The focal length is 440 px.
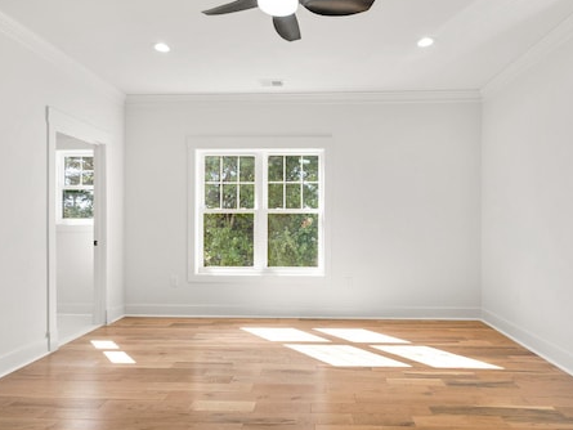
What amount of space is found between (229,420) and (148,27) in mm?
2943

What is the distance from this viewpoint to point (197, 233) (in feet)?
17.8

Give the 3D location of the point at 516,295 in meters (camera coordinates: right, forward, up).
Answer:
(2.26, 4.27, -0.79)

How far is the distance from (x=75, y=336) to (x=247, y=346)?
1783mm

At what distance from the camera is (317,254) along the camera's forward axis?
5456 millimetres

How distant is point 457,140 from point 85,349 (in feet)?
15.0

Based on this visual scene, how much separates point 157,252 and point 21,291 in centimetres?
194

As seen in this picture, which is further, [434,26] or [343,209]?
[343,209]

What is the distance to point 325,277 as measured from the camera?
5279 millimetres

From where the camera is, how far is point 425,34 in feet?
12.0

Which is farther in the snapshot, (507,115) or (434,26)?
(507,115)

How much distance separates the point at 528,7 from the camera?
3.20 meters

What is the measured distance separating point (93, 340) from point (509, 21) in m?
4.56

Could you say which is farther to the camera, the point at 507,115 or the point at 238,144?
the point at 238,144

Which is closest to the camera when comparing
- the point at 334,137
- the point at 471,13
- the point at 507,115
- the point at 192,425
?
the point at 192,425

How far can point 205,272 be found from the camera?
5.50 metres

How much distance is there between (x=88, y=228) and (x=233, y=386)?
3.53 m

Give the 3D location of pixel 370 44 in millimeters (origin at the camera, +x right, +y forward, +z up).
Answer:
(720, 3847, 1459)

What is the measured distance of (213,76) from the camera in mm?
4685

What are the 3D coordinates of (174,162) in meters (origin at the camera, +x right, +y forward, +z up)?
(-1.36, 5.43, 0.63)

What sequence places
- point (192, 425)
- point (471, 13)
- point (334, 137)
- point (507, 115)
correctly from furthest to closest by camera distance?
1. point (334, 137)
2. point (507, 115)
3. point (471, 13)
4. point (192, 425)

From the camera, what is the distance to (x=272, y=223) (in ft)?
18.1

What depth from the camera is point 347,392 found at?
2.90 meters
